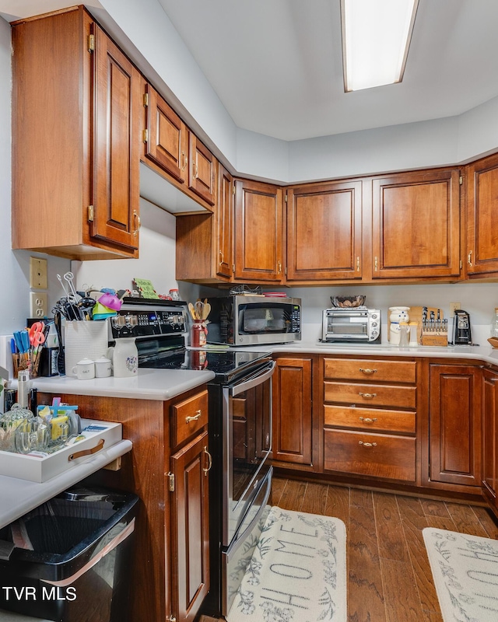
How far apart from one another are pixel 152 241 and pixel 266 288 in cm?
124

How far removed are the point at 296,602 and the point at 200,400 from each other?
0.93m

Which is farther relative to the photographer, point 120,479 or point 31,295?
point 31,295

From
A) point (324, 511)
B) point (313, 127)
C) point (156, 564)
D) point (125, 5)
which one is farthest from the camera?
point (313, 127)

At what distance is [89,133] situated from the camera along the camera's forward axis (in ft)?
3.84

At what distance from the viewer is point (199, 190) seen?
203 cm

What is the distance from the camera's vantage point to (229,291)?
115 inches

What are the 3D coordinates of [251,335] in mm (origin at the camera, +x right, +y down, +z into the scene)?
(20, 176, 2486)

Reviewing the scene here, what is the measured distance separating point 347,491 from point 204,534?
1.35 meters

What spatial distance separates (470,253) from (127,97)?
2.25 metres

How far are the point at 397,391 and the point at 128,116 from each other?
6.85ft

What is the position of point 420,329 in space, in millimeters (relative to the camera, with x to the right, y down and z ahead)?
(1315, 140, 2658)

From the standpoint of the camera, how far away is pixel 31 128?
122 centimetres

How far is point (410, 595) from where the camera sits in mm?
1427

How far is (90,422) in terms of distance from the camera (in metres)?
1.07

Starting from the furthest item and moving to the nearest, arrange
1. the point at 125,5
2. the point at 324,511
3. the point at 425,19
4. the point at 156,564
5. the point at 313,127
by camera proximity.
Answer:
the point at 313,127, the point at 324,511, the point at 425,19, the point at 125,5, the point at 156,564

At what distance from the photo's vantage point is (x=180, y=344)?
86.8 inches

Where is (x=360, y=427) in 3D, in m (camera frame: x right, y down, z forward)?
(0.73, 0.76, 2.26)

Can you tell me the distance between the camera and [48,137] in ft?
3.91

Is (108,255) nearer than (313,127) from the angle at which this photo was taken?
Yes

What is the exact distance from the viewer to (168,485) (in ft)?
3.44

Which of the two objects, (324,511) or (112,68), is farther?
(324,511)

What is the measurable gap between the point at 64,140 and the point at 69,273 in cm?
50
